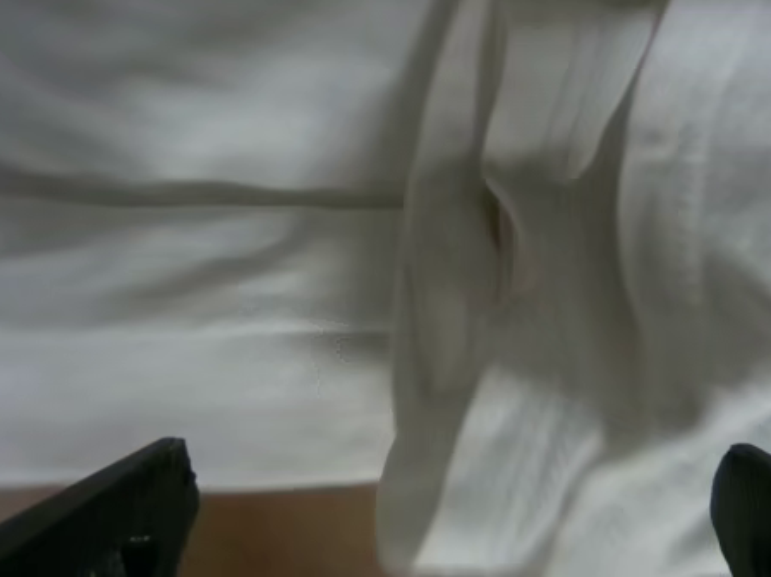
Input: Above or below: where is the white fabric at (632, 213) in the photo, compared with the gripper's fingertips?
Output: Above
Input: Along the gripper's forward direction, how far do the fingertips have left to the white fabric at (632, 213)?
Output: About 0.059 m
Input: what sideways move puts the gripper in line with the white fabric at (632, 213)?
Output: 0.044 m to the right
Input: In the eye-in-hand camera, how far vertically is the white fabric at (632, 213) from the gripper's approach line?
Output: 0.026 m up
